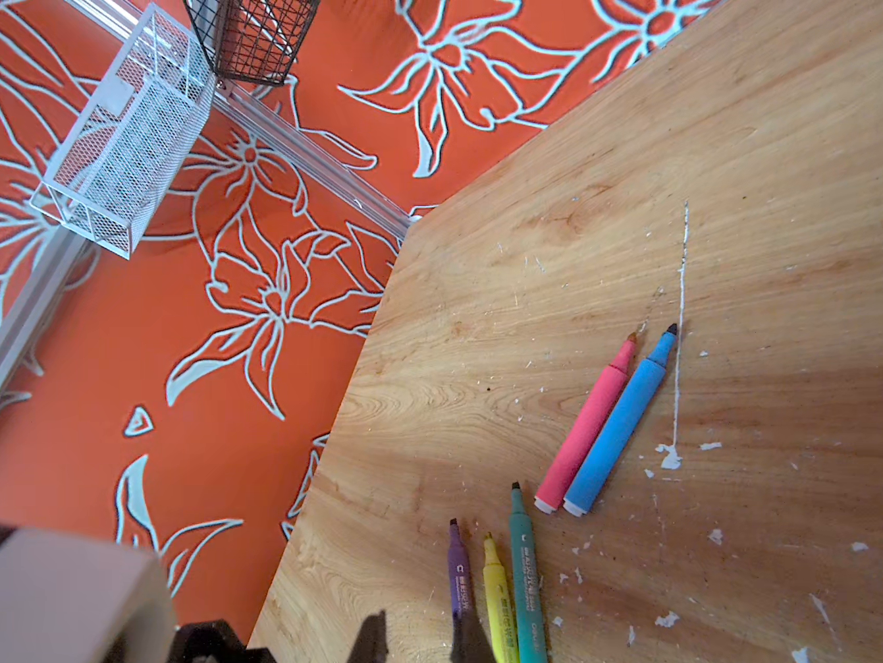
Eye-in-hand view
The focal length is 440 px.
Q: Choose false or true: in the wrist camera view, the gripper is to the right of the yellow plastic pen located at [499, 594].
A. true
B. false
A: B.
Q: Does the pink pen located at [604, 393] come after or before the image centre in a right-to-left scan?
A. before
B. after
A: A.
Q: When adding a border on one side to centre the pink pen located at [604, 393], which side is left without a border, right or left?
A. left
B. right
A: A.
